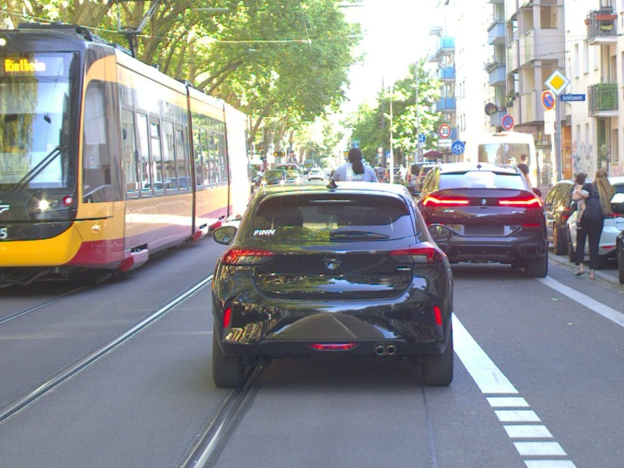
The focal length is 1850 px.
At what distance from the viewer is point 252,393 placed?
42.1ft

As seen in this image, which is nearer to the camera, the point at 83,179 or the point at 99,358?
the point at 99,358

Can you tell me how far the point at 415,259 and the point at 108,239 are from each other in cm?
1241

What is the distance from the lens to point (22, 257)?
78.0ft

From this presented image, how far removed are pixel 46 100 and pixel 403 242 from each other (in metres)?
12.9

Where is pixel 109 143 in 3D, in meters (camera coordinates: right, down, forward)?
(-2.70, -1.20, 24.84)

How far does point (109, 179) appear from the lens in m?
24.3

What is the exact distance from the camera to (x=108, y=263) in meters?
24.7

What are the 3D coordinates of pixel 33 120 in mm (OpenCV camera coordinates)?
(-3891, -1587, 26003)

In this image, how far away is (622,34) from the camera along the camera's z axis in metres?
67.9

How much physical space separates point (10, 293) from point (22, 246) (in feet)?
2.62

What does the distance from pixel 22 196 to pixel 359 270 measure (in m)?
12.3

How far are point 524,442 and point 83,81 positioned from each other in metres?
14.8

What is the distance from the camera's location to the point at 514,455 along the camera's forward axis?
10.1 metres

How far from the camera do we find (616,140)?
243 feet

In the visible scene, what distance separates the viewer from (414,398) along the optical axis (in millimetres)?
12488

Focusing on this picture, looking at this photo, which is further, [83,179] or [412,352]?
[83,179]

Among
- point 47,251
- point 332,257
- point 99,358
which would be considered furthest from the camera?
point 47,251

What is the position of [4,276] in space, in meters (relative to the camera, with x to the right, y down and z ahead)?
(-4.37, 0.60, 26.44)

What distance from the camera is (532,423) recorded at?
37.1 ft

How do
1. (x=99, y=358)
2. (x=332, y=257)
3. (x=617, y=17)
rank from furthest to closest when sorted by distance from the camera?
(x=617, y=17) → (x=99, y=358) → (x=332, y=257)

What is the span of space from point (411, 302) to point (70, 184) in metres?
12.3

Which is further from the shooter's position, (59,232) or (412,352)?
(59,232)
